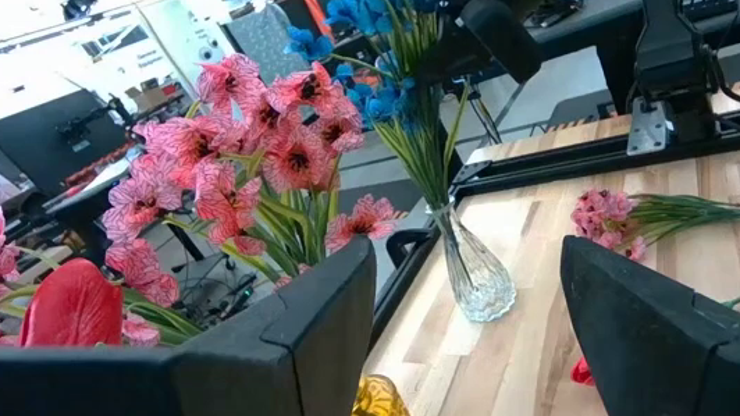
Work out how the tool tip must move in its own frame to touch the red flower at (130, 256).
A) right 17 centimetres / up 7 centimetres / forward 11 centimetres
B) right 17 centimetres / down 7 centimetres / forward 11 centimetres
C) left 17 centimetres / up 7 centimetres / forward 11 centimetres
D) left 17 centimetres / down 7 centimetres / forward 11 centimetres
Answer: D)
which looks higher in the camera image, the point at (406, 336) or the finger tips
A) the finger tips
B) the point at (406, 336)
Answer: A)
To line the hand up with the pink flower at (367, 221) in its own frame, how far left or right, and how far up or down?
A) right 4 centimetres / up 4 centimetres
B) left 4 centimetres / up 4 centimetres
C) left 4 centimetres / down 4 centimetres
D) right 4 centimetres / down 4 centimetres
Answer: C)
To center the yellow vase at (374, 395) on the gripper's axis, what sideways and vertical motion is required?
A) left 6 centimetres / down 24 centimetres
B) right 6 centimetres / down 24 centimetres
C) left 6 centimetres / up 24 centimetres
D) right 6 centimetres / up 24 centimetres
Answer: A)
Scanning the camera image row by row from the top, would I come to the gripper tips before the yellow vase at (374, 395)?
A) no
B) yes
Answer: B)
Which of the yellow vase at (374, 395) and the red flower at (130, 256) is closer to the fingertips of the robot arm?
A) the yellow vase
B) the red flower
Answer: B)
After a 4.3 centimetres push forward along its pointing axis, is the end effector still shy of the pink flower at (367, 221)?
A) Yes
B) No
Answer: A)
